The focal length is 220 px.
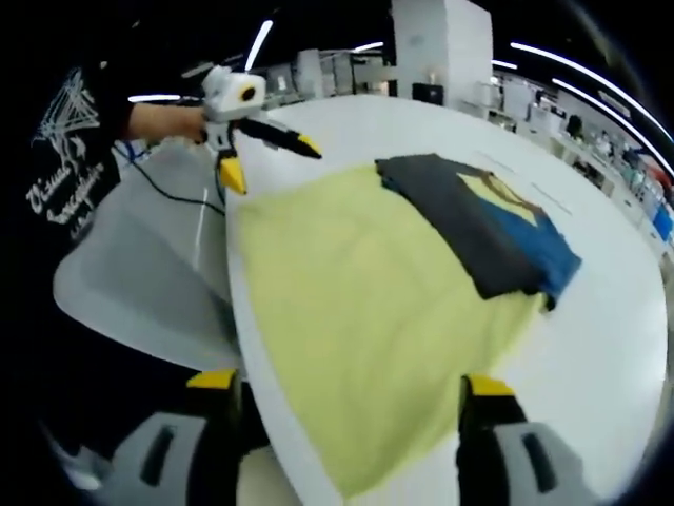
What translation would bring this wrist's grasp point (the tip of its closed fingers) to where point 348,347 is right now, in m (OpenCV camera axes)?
(-0.010, 0.002, 0.035)

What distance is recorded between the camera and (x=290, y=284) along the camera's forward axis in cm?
21.0

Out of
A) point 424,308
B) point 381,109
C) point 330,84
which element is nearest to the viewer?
point 424,308

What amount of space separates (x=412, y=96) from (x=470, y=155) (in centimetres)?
263.5

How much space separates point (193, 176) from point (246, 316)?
0.327m

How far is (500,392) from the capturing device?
71 millimetres

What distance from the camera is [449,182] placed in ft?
0.955

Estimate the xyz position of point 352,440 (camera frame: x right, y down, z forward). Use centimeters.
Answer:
(0.4, 11.3, 11.8)

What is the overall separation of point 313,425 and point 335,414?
1.8 centimetres

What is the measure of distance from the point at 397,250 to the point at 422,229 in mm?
46

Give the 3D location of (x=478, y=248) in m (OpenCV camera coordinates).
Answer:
(0.142, -0.025, 0.207)

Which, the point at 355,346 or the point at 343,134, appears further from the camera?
the point at 343,134

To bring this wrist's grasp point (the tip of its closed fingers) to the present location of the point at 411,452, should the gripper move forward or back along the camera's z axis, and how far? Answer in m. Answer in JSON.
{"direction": "back", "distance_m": 0.022}

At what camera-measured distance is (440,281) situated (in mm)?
190

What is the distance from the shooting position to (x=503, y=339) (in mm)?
143

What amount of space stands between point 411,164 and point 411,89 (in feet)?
10.088

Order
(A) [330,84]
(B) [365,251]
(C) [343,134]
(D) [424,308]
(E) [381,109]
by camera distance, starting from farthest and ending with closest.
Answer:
(A) [330,84] > (E) [381,109] > (C) [343,134] > (B) [365,251] > (D) [424,308]

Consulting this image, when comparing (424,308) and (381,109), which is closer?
(424,308)

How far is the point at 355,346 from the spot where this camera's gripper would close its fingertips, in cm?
3.6

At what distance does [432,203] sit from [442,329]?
0.171 metres

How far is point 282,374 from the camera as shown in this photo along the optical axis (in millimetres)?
155

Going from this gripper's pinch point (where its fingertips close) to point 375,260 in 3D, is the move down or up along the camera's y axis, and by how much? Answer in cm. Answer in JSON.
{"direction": "up", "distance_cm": 6.6}

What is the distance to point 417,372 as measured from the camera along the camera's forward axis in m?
0.142

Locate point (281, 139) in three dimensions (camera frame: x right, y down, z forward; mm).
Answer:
(-92, -188, 265)

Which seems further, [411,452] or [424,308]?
[424,308]

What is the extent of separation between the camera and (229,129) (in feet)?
0.713

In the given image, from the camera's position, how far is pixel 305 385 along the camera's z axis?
5.81 inches
